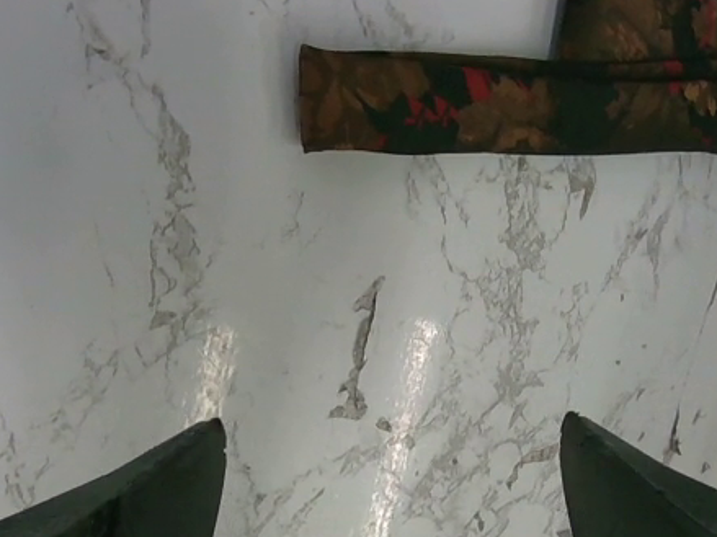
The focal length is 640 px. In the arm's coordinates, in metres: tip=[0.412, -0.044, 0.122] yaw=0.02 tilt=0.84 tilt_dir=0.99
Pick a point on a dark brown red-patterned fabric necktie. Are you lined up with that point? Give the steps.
Dark brown red-patterned fabric necktie: at (667, 69)
Where the gripper would land if it went straight down: (238, 350)
Offset right in the picture ≈ 0.199 m
Offset up in the picture ≈ 0.115 m
Picture right, in the arm's axes = (cos(yaw), sin(yaw)) = (cos(0.02), sin(0.02)) = (1.000, 0.020)
Picture up, in the arm's axes = (-sin(yaw), cos(yaw)) = (-0.020, 1.000)
Move = offset right × picture right + offset up × picture up = 0.199 × (1.000, 0.020) + 0.115 × (-0.020, 1.000) = (0.197, 0.119) m
Goal = tip + move = (0.412, -0.044) + (0.197, 0.119) = (0.609, 0.075) m
Length of the move = √(0.197² + 0.119²) = 0.230 m
Lined up (within 0.02 m)? 0.230 ≥ 0.02, so no
